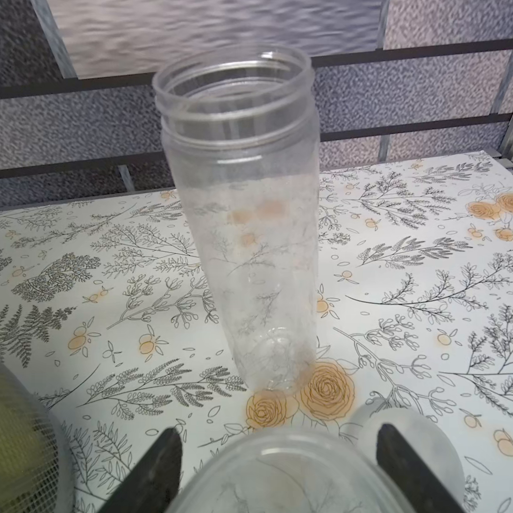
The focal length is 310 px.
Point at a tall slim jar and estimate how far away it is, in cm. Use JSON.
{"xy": [228, 119], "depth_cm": 9.3}
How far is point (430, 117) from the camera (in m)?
0.435
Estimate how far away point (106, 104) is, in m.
0.373
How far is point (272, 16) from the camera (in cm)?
34.2
